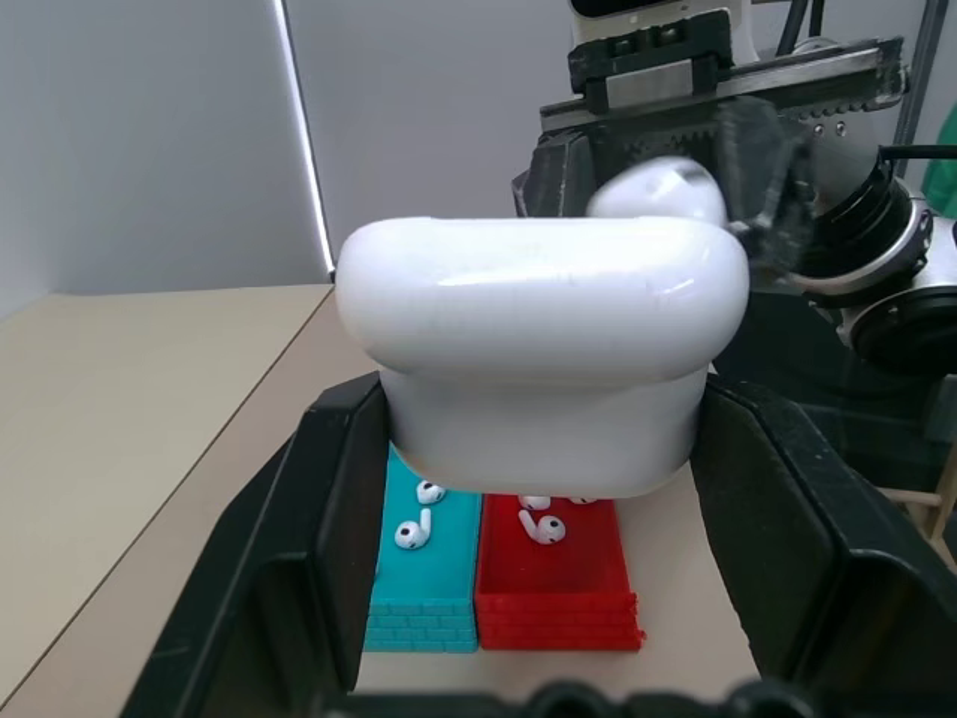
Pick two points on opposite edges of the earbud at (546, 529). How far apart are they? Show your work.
Actual size ≈ 2.2 cm
Opposite edges: (522, 524), (563, 533)
Size in pixels = √((563 - 522)² + (533 - 524)²) = 42 px
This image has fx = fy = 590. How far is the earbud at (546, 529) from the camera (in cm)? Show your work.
Depth = focal length · actual size / size in pixels = 590 · 2.2 / 42 = 30.9 cm
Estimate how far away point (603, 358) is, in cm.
7.3
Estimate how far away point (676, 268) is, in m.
0.071
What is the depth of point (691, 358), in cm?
7.3
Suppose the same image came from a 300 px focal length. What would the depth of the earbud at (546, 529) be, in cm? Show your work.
Depth = focal length · actual size / size in pixels = 300 · 2.2 / 42 = 15.7 cm
